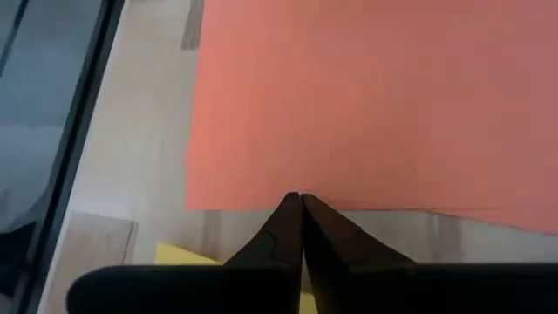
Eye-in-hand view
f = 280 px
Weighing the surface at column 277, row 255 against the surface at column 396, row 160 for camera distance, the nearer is the surface at column 277, row 255.
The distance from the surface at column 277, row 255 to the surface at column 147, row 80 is 0.115 m.
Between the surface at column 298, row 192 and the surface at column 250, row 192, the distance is 0.020 m.
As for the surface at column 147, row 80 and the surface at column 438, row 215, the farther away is the surface at column 147, row 80.
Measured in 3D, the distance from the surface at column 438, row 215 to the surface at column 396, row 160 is 0.022 m.
